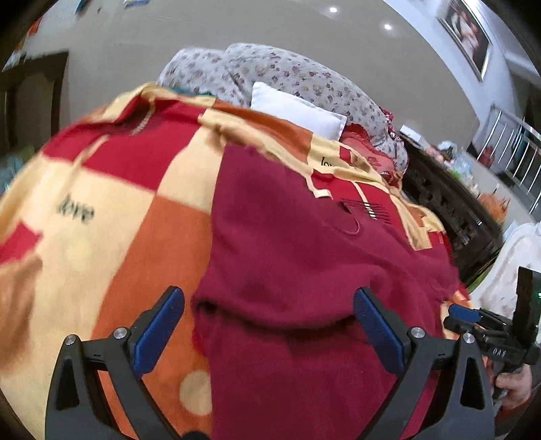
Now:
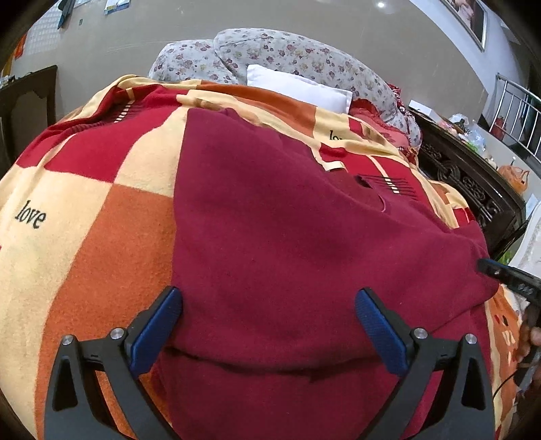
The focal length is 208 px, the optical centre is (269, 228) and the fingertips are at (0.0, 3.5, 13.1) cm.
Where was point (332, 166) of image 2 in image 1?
[321, 193]
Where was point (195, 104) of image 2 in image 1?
[214, 128]
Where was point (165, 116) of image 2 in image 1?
[191, 136]
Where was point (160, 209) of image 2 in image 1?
[198, 221]
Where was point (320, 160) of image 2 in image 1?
[312, 187]
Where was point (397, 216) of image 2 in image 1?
[369, 237]
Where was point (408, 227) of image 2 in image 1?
[375, 247]
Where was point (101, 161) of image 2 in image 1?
[141, 171]
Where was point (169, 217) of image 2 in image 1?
[207, 229]
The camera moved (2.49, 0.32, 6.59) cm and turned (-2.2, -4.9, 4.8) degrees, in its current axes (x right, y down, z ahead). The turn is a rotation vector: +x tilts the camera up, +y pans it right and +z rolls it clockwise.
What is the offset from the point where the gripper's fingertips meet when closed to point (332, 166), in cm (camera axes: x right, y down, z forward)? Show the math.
Match in image 1: (321, 193)
Lens distortion: too large to triangulate
Depth by eye ≈ 23.8 cm
Right of the camera ≈ 7.7 cm
Down from the camera ≈ -7.6 cm
From the fingertips = (right, down, depth) - fingertips = (7.7, -7.6, 23.8) - (0.0, 3.5, 13.1) = (7.7, -11.1, 10.7) cm
Between the fingers? no
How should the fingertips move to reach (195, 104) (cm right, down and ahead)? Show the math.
Match in image 1: (214, 128)
Lens distortion: too large to triangulate
Depth by eye ≈ 23.5 cm
Right of the camera ≈ -10.1 cm
Down from the camera ≈ -16.9 cm
From the fingertips = (right, down, depth) - fingertips = (-10.1, -16.9, 23.5) - (0.0, 3.5, 13.1) = (-10.1, -20.4, 10.4) cm
Between the fingers? no
